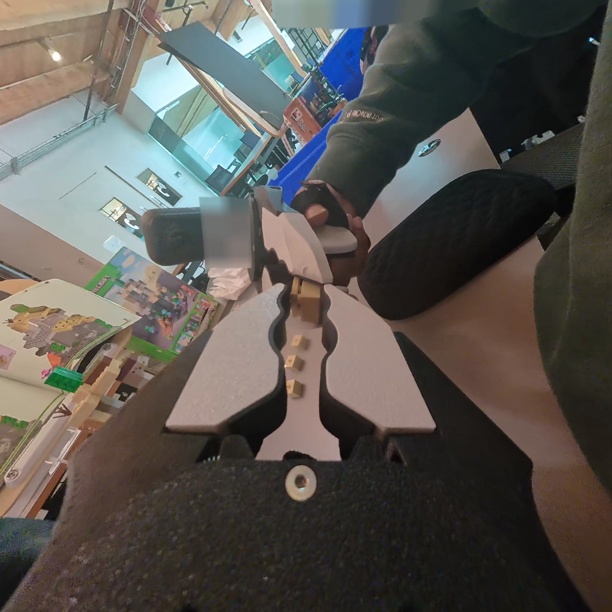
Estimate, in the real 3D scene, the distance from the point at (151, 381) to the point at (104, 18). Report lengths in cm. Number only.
642.6
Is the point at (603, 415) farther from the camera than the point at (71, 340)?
no
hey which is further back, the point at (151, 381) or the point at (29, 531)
point at (29, 531)
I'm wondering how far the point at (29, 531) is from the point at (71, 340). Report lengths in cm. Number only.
27.3
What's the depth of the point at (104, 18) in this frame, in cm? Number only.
382.0
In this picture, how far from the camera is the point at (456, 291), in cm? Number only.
23.3
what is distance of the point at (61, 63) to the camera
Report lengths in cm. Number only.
384.5
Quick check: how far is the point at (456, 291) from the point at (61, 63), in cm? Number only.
637.3
